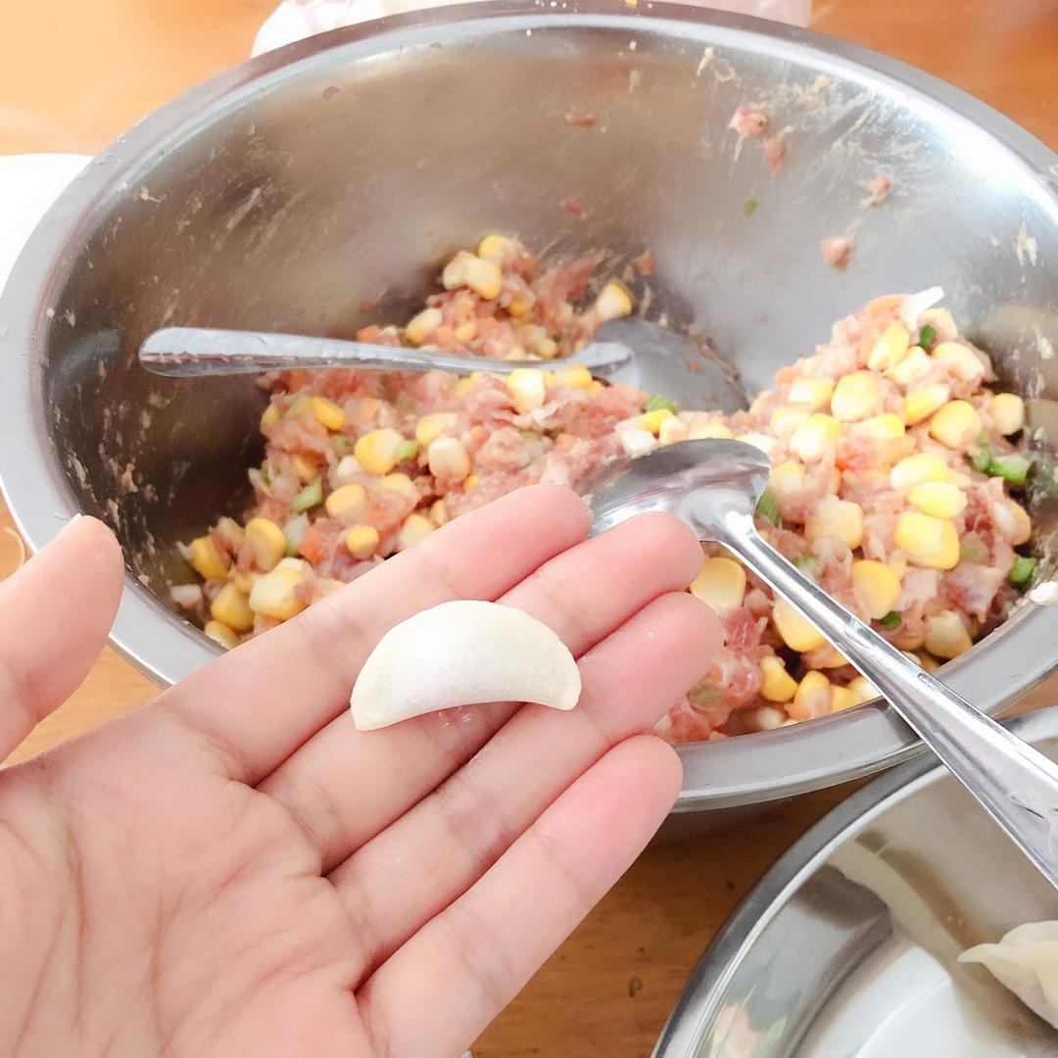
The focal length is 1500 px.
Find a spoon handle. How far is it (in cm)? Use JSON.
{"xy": [321, 353], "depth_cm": 39.2}
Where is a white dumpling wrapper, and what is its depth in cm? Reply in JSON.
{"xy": [463, 664], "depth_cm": 30.1}
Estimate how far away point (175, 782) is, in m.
0.285
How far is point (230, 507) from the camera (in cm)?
41.4
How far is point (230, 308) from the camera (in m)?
0.410
